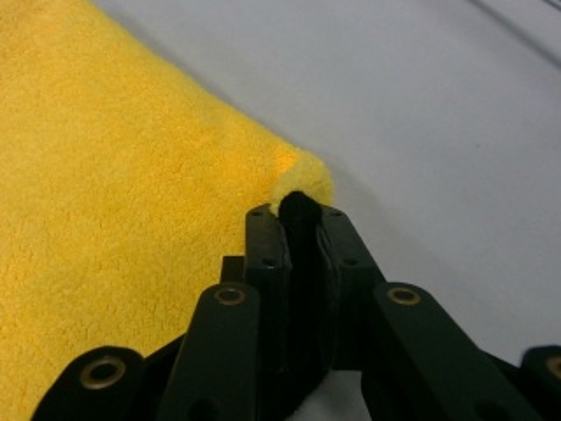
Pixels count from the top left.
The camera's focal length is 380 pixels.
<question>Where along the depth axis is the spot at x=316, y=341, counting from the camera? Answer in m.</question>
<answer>It's 0.083 m away.</answer>
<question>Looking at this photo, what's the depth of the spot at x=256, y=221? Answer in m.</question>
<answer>Somewhere near 0.087 m.</answer>
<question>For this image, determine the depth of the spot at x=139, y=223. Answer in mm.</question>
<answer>Approximately 97 mm.</answer>
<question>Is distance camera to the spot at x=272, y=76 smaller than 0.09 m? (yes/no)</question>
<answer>No.</answer>
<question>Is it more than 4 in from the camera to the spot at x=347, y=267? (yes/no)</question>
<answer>No.</answer>
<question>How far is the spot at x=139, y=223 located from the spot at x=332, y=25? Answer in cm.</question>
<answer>roughly 12.1 cm</answer>
